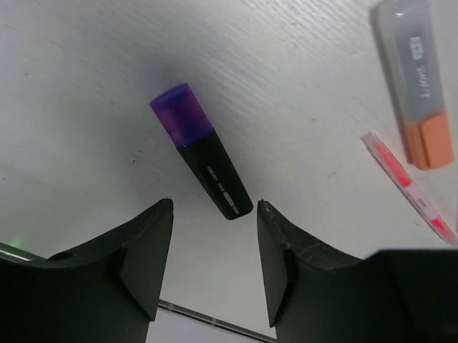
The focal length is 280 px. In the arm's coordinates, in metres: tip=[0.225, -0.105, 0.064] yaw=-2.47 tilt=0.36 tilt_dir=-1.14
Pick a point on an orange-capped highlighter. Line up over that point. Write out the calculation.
Orange-capped highlighter: pixel (404, 19)
Where the gripper would land: (210, 168)
Gap right in the image: about 0.103 m
Gap up in the image: about 0.085 m
Image right, in the arm's axes = (cos(yaw), sin(yaw)) = (cos(-2.47), sin(-2.47)) = (-0.783, -0.622)
Image up, in the arm's axes = (-sin(yaw), cos(yaw)) = (0.622, -0.783)
Move = gap right * image right + gap up * image up = 0.103 * (-0.783, -0.622) + 0.085 * (0.622, -0.783) = (-0.028, -0.131) m
Goal = tip + move = (0.225, -0.105) + (-0.028, -0.131) = (0.197, -0.236) m
Length of the move = sqrt((-0.028)^2 + (-0.131)^2) = 0.134 m
Lined up already (within 0.02 m)? 0.134 >= 0.02, so no
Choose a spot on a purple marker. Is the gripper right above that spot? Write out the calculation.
Purple marker: pixel (177, 108)
Where the gripper would land: (210, 168)
Gap right in the image: about -0.017 m
Gap up in the image: about 0.041 m
Image right, in the arm's axes = (cos(yaw), sin(yaw)) = (cos(-2.47), sin(-2.47)) = (-0.783, -0.622)
Image up, in the arm's axes = (-sin(yaw), cos(yaw)) = (0.622, -0.783)
Move = gap right * image right + gap up * image up = -0.017 * (-0.783, -0.622) + 0.041 * (0.622, -0.783) = (0.039, -0.022) m
Goal = tip + move = (0.225, -0.105) + (0.039, -0.022) = (0.264, -0.127) m
Length of the move = sqrt(0.039^2 + (-0.022)^2) = 0.045 m
Lined up (within 0.02 m)? 0.045 >= 0.02, so no
